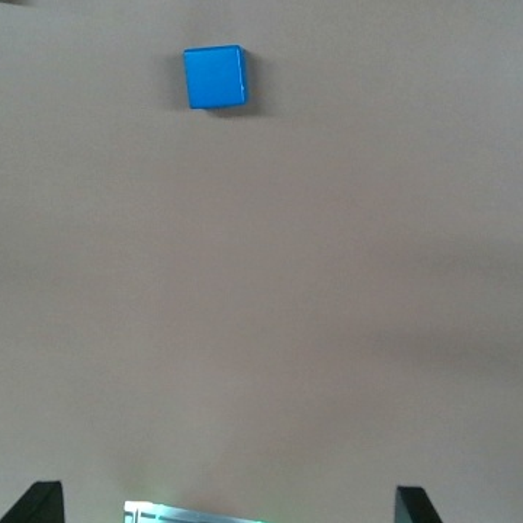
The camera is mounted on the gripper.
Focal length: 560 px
- I'm wondering whether the blue block at (215, 69) is less wide than 10 centimeters. Return a boolean.
- true
- Give the depth of the blue block at (215, 69) relative to the camera.
- 49.1 centimeters
